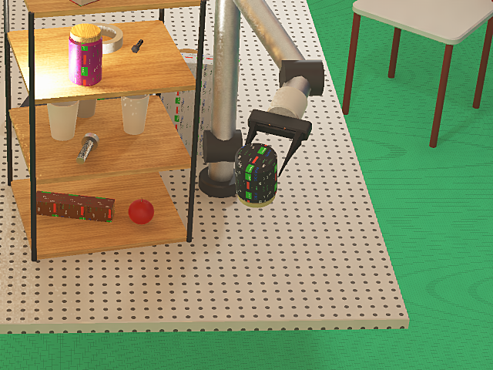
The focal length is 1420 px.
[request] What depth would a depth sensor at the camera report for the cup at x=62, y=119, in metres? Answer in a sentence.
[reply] The depth of the cup at x=62, y=119 is 3.19m.
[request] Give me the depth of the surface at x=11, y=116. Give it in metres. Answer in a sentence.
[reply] The surface at x=11, y=116 appears at a camera distance of 3.31m.
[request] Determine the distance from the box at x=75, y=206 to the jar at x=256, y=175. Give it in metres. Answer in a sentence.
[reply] The distance separating the box at x=75, y=206 and the jar at x=256, y=175 is roughly 0.61m.
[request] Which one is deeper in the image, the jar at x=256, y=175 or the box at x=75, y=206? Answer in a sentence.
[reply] Seen from the camera, of the box at x=75, y=206 and the jar at x=256, y=175 the further one is the box.
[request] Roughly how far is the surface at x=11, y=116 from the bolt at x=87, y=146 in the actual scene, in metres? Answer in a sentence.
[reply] The Euclidean distance from the surface at x=11, y=116 to the bolt at x=87, y=146 measures 0.25m.
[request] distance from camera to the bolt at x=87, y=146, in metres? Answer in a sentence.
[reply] The bolt at x=87, y=146 has a depth from the camera of 3.17m.
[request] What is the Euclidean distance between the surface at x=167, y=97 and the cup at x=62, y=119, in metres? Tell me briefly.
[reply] Straight-line distance, the surface at x=167, y=97 to the cup at x=62, y=119: 0.41m.
